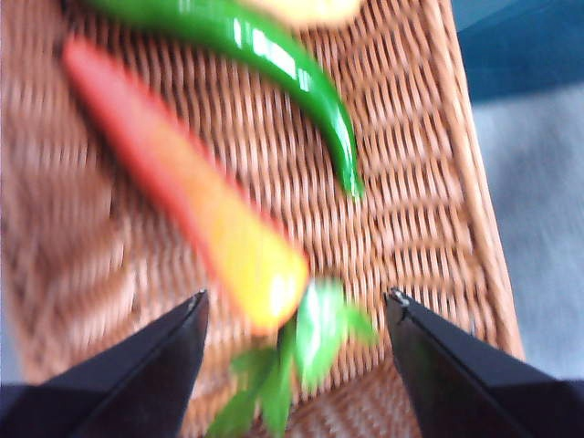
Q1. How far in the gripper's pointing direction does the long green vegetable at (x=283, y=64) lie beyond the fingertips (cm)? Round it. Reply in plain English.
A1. The axial distance from the jaws to the long green vegetable at (x=283, y=64) is 9 cm.

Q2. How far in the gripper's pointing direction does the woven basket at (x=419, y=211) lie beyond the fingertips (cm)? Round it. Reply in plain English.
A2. The axial distance from the jaws to the woven basket at (x=419, y=211) is 9 cm.

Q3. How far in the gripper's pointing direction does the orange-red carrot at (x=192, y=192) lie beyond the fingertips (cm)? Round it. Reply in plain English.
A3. The axial distance from the jaws to the orange-red carrot at (x=192, y=192) is 5 cm.

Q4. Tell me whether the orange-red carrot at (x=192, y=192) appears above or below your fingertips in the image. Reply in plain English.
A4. The orange-red carrot at (x=192, y=192) appears above the fingertips in the image.

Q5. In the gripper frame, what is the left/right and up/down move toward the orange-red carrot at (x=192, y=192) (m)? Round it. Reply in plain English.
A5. The in-plane displacement from the gripper axis to the orange-red carrot at (x=192, y=192) amounts to 0.05 m left and 0.02 m up.

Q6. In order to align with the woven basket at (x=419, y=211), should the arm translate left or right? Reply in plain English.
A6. To bring the tool in line with the woven basket at (x=419, y=211), nudge it right.

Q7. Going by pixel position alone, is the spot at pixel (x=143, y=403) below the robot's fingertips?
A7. Yes.

